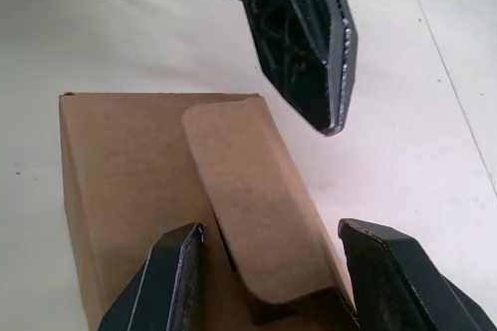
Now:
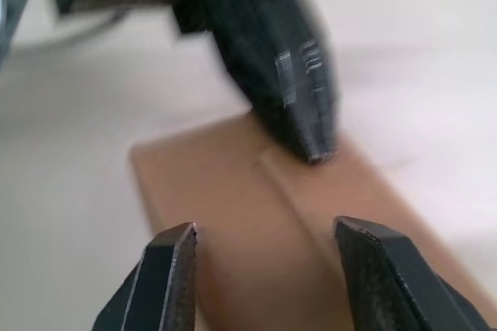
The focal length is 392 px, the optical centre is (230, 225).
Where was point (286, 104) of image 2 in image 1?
moved
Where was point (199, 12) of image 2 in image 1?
out of view
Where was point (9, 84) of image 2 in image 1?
out of view
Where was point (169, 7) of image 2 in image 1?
out of view
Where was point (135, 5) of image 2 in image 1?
out of view
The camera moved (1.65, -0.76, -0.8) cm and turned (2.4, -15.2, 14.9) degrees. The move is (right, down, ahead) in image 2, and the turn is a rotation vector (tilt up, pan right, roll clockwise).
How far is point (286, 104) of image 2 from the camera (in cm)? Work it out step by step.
In image 1: it moved, so can't triangulate
Depth by eye ≈ 11.5 cm
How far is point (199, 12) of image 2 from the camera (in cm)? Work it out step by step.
In image 1: out of view, so can't triangulate
Depth by eye ≈ 12.5 cm
